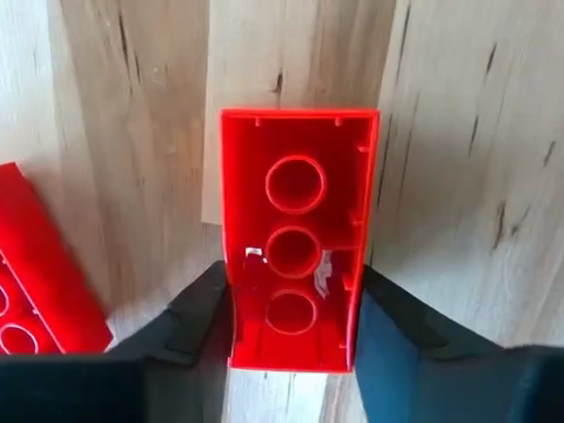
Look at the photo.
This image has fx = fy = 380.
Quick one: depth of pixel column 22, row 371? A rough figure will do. Approximately 3 cm.
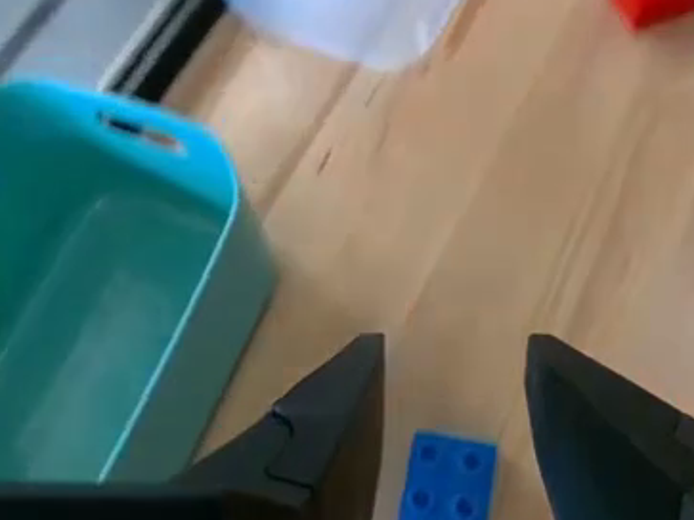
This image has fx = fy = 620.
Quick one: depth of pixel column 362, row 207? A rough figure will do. Approximately 30 cm.
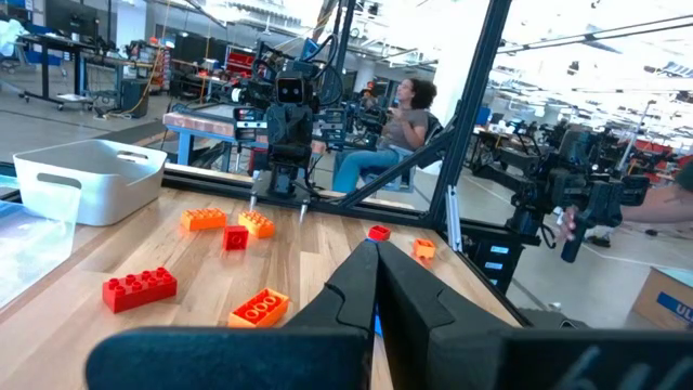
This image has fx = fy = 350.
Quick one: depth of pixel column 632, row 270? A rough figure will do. Approximately 355 cm.
